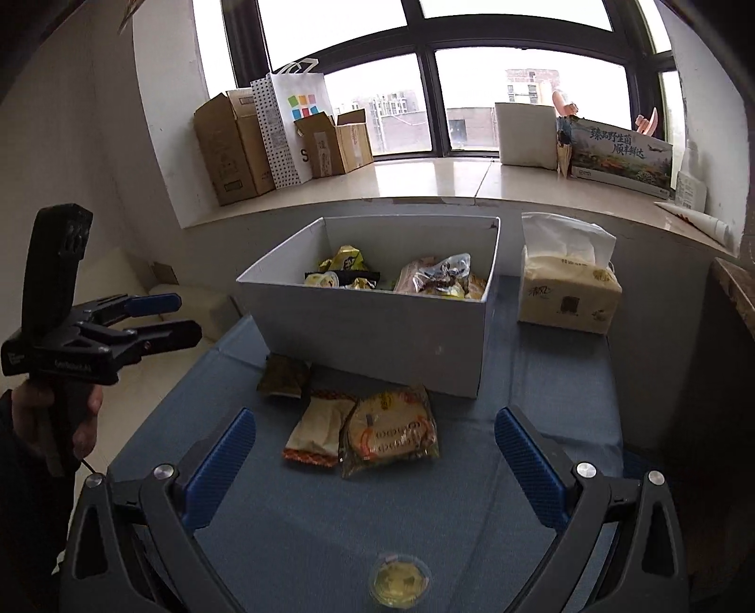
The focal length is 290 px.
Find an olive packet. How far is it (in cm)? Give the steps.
Position in the image: (283, 377)
Edges: (279, 396), (290, 357)
Size in the image = √((290 − 279)² + (396 − 357)²) = 41 px
Physical size ≈ 4.7 cm
Depth = focal length × physical size / size in the image = 290 × 4.7 / 41 = 33.2 cm
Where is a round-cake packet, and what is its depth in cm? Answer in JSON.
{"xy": [390, 432], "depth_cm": 25.0}
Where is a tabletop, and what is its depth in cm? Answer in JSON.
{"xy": [543, 377], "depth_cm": 27.8}
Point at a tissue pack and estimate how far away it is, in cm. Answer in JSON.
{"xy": [569, 293], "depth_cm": 29.1}
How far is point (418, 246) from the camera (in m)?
0.418
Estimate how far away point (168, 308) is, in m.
0.229
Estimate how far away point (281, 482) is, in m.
0.242
